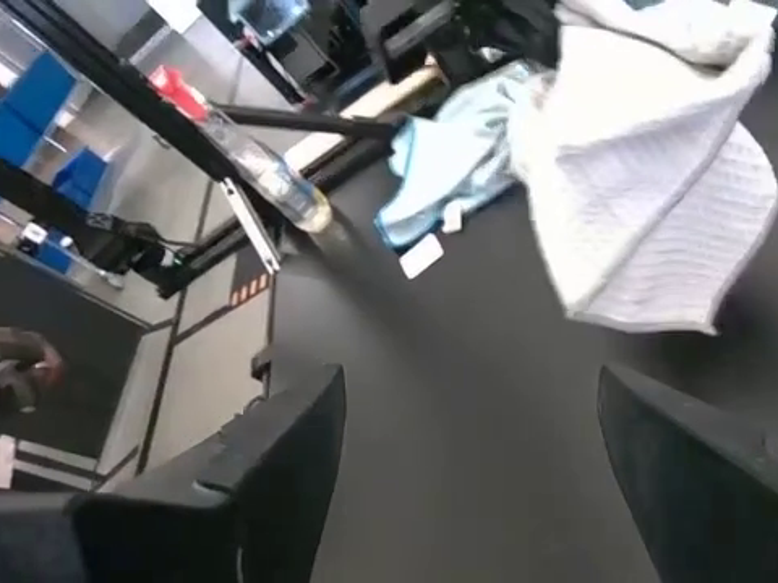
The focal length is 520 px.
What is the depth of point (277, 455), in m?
0.068
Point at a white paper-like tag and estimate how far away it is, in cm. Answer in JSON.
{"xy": [422, 256], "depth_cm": 59.8}
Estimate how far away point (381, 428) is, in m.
0.498
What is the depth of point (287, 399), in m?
0.085
